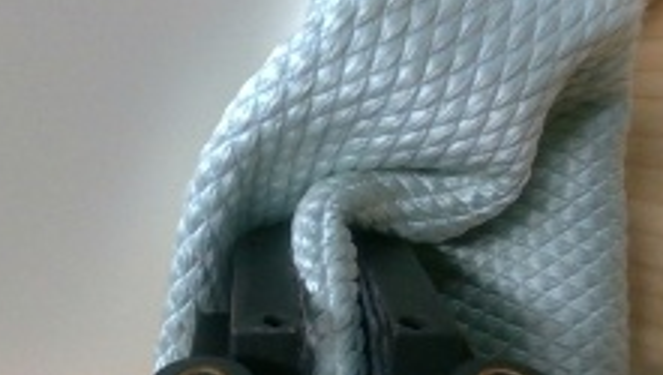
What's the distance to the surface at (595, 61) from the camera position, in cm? 10.1 cm
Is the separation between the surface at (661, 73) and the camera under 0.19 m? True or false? true
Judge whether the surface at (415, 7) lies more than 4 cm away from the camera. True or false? true
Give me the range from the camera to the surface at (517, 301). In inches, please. 3.9 in
